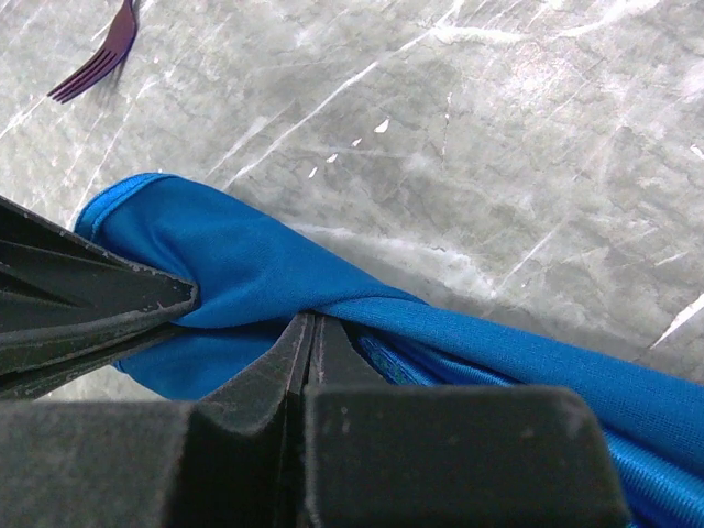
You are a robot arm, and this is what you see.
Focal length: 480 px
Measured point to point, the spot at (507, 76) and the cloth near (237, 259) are 4.0 inches apart.
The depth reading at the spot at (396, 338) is 5.3 inches.
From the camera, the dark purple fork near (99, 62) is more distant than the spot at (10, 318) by 4.6 inches.
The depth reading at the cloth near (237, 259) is 6.2 inches.
